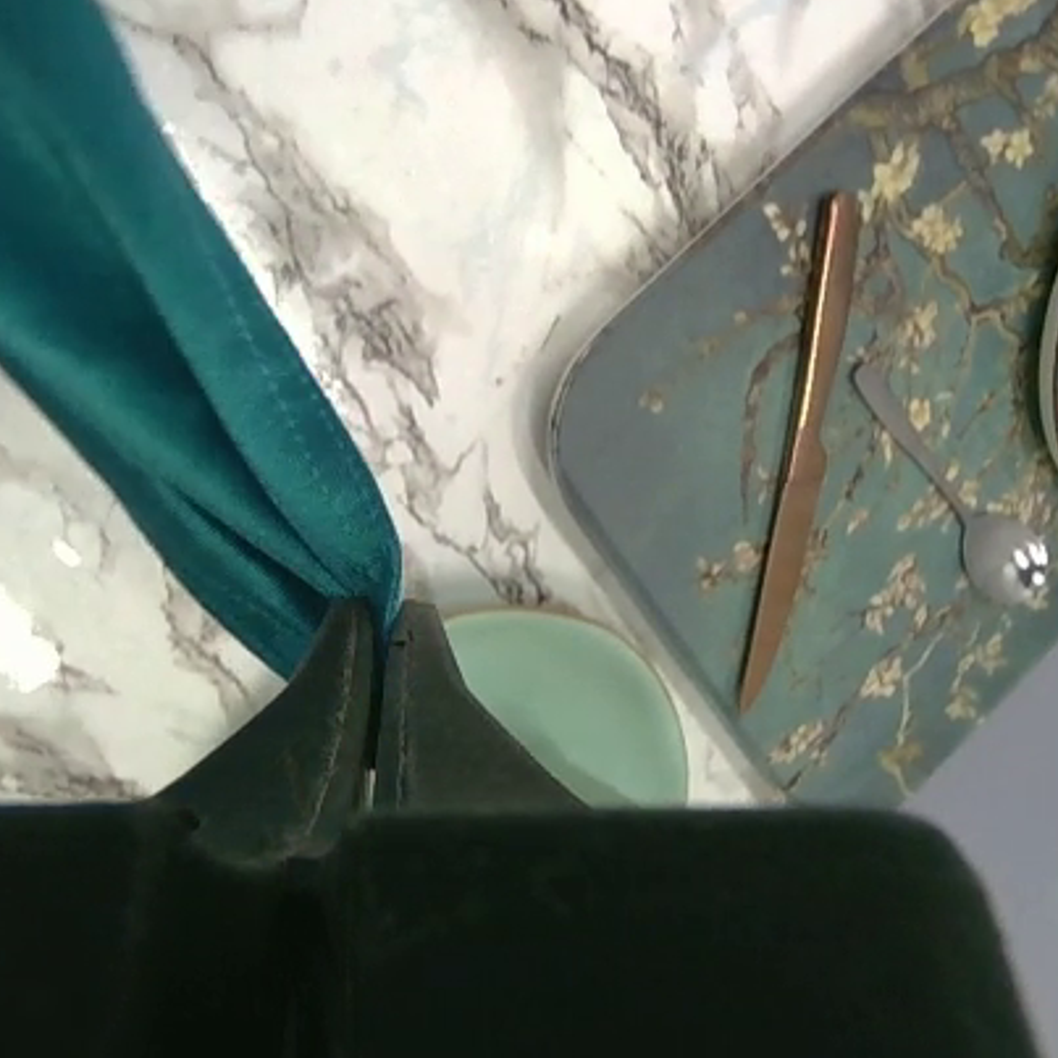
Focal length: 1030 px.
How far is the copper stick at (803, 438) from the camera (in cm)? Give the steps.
Actual size: about 20.7 cm
Edges: (762, 689), (845, 191)
Size in pixels = sqrt((845 - 762)^2 + (689 - 191)^2) = 505 px
Depth = focal length * actual size / size in pixels = 1030 * 20.7 / 505 = 42.2 cm
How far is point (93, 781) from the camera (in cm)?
33.9
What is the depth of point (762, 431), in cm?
40.5
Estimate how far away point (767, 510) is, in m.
0.42
